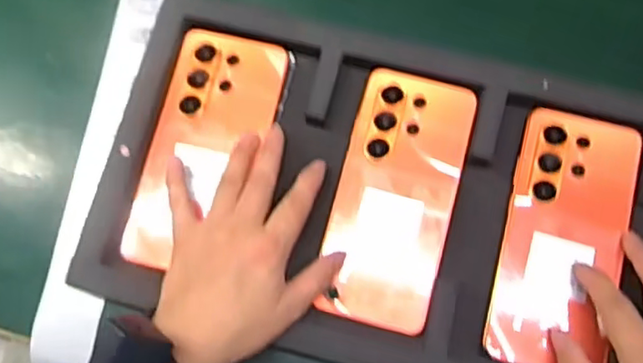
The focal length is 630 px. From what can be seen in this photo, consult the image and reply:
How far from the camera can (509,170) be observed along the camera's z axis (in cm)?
43.1

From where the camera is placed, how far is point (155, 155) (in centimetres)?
43.3

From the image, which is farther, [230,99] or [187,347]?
[230,99]

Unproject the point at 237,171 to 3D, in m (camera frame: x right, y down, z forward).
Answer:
(-0.056, -0.006, 0.416)

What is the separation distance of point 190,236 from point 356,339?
0.415ft

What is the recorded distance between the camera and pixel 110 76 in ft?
1.545

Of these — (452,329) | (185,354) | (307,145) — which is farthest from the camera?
(307,145)

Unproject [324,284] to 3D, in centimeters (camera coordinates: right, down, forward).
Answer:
(0.2, 6.6, 40.0)

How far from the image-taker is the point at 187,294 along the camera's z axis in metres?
0.374

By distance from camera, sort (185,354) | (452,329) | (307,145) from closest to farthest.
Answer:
(185,354) < (452,329) < (307,145)

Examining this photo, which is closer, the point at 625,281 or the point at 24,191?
the point at 625,281

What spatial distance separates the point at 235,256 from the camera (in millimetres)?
378

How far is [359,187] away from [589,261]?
158 millimetres

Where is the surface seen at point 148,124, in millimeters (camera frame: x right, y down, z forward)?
(-120, -40, 436)

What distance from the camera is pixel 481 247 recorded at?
1.377ft

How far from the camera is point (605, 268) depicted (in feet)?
1.352

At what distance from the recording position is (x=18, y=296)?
1.428 feet

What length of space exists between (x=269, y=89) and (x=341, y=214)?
10.5cm

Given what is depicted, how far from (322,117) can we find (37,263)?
0.225m

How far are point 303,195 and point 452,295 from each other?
0.115m

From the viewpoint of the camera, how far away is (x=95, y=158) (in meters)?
0.460

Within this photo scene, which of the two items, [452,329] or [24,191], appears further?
[24,191]

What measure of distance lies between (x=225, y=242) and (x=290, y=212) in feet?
0.149
